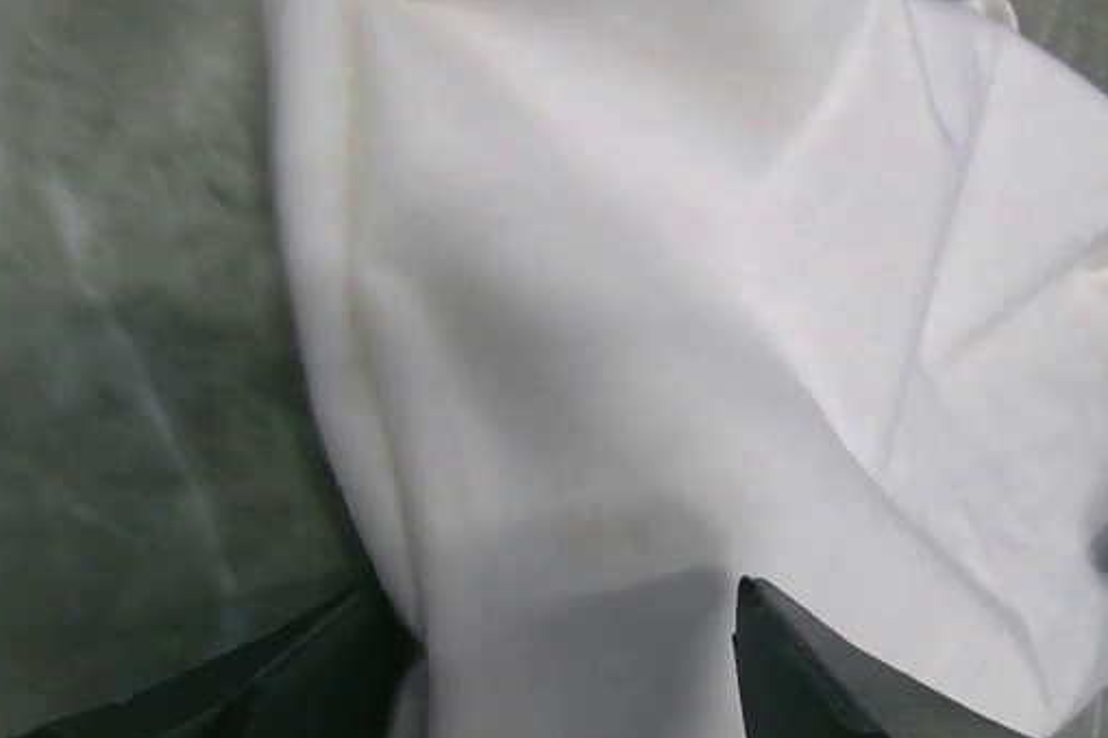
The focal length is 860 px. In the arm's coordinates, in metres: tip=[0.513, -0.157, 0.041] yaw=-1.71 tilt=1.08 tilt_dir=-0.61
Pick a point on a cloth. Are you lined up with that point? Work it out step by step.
Cloth: pixel (706, 277)
Where the gripper would land if lowered vertically: (563, 591)
Offset right in the image ~ 0.033 m
Offset up in the image ~ 0.061 m
Image right, in the arm's axes = (cos(yaw), sin(yaw)) = (cos(-1.71), sin(-1.71)) = (-0.139, -0.990)
Image up, in the arm's axes = (-sin(yaw), cos(yaw)) = (0.990, -0.139)
Move = offset right * image right + offset up * image up = 0.033 * (-0.139, -0.990) + 0.061 * (0.990, -0.139) = (0.056, -0.041) m
New position = tip + move = (0.513, -0.157) + (0.056, -0.041) = (0.569, -0.198) m
Length of the move = sqrt(0.056**2 + (-0.041)**2) = 0.069 m
Lined up (within 0.02 m)? 0.069 >= 0.02, so no
